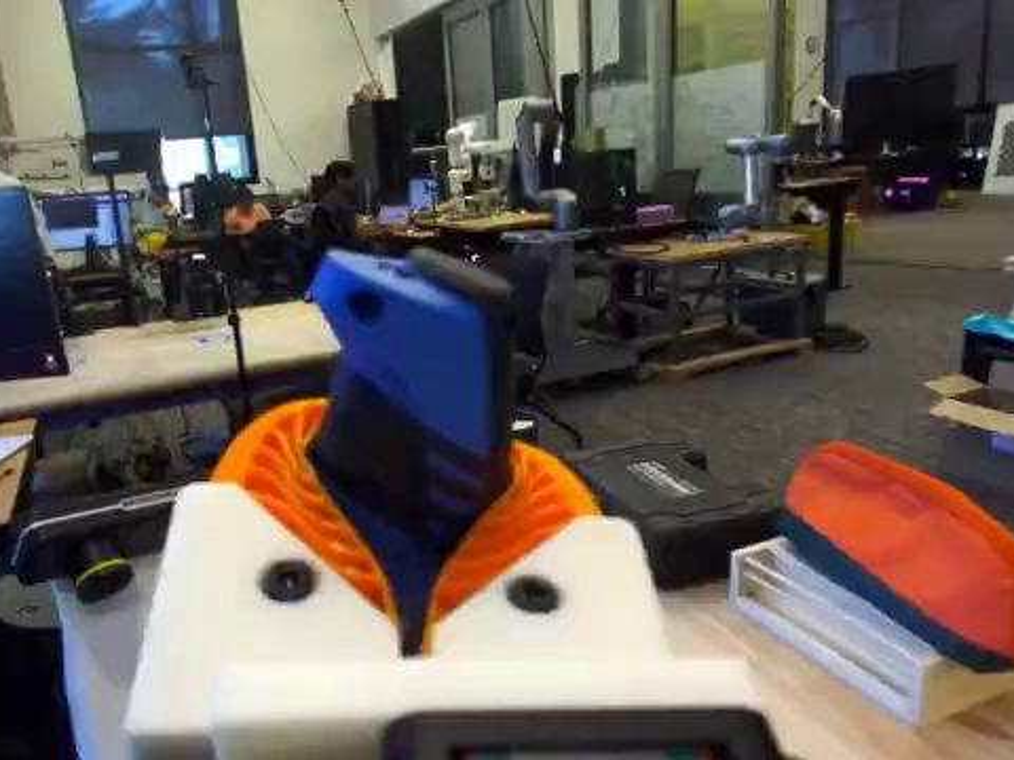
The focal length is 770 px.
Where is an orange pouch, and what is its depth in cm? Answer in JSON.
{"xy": [879, 524], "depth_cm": 60.9}
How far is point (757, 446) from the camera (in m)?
3.198
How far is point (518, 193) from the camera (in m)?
3.934
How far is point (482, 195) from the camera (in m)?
3.943
